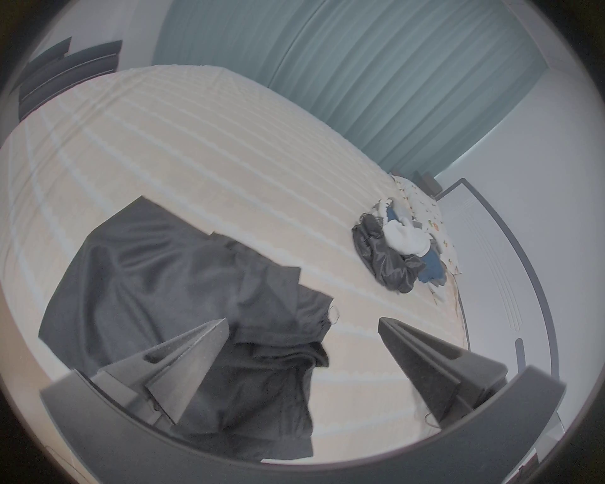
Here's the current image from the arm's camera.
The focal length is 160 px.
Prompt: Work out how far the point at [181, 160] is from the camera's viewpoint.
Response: 0.230m.

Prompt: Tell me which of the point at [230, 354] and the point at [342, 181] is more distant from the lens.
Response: The point at [342, 181].

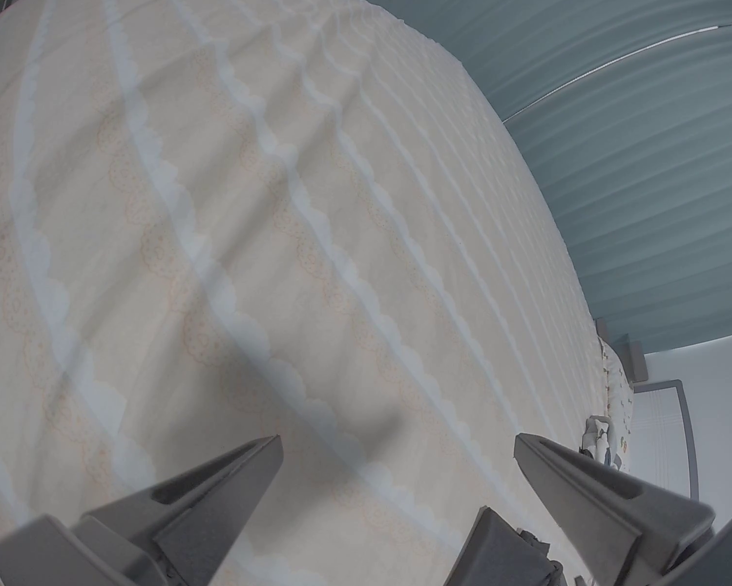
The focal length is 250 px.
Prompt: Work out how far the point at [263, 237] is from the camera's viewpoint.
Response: 0.139m.

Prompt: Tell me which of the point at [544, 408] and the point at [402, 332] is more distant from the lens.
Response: The point at [544, 408].

